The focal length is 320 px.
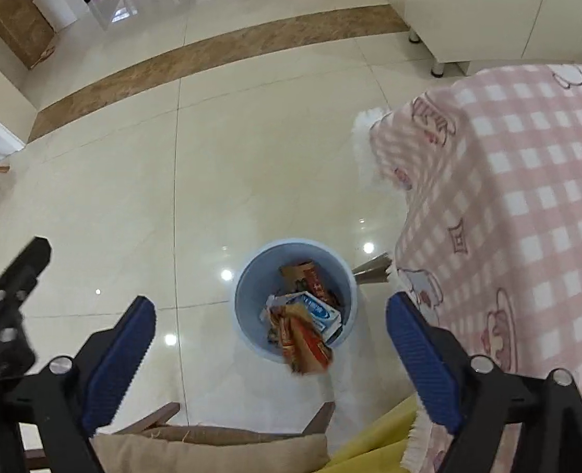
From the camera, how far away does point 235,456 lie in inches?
12.09

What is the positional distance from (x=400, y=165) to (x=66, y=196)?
4.309 ft

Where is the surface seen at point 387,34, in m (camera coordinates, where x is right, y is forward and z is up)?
(0.447, 1.173, 0.883)

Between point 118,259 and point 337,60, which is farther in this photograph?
point 337,60

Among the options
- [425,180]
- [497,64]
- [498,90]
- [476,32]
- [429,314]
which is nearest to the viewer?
[498,90]

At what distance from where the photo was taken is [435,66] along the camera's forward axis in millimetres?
1038

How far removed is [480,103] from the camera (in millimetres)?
163

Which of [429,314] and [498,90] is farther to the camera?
[429,314]

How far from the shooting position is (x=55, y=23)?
1.80 meters

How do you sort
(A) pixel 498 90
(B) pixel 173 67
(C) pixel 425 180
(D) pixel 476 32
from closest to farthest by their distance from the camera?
(A) pixel 498 90 < (C) pixel 425 180 < (D) pixel 476 32 < (B) pixel 173 67

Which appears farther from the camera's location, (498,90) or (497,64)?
(497,64)

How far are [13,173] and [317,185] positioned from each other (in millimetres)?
1630

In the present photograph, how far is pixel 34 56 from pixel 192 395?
9.126ft

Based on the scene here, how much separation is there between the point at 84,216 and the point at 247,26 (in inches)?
45.42

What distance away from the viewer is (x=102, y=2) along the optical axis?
6.161ft

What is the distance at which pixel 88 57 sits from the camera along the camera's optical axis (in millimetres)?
1504

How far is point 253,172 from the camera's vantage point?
1007 millimetres

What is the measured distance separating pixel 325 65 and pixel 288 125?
0.34 meters

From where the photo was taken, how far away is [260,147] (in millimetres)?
1037

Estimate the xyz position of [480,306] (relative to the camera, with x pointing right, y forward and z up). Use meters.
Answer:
(0.122, 0.177, -0.047)

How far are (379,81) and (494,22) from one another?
0.53 meters

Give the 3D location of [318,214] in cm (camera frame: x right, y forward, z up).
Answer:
(8.1, 93.1, 6.2)

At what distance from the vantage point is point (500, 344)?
14.8cm
